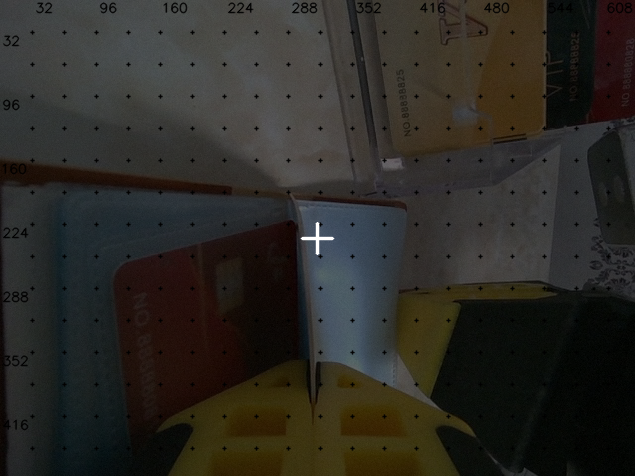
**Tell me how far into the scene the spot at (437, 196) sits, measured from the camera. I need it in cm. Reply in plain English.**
Estimated at 21.2 cm.

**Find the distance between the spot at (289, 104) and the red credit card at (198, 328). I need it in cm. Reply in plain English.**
About 7.3 cm, straight-line.

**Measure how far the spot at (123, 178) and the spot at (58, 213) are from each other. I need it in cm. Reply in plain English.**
Roughly 1.7 cm in a straight line.

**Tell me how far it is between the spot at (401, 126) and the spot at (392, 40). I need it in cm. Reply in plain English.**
The distance is about 3.1 cm.

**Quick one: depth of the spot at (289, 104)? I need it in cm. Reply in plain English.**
Approximately 12.1 cm.

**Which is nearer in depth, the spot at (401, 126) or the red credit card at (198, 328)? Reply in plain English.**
That would be the red credit card at (198, 328).

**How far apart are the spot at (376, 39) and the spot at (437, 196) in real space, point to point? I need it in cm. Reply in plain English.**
Around 9.4 cm, point to point.

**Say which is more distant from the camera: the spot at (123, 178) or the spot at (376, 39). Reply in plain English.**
It's the spot at (376, 39).

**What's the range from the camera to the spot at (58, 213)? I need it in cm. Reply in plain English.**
About 6.8 cm.

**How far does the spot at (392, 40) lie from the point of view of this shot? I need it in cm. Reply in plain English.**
Approximately 14.2 cm.

